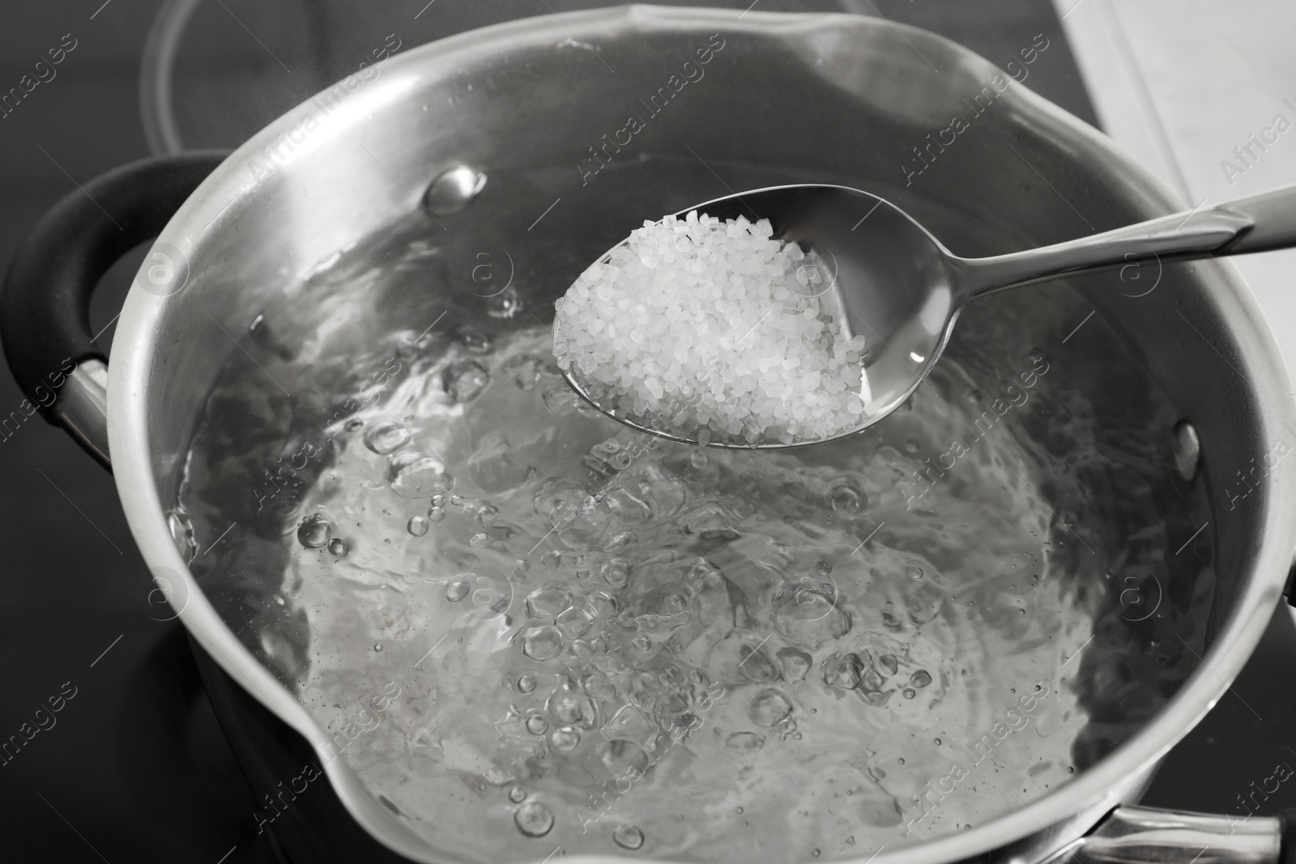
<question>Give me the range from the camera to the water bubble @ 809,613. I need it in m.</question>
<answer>Around 0.320 m</answer>
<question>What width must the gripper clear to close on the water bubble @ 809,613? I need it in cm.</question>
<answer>Around 1.5 cm</answer>
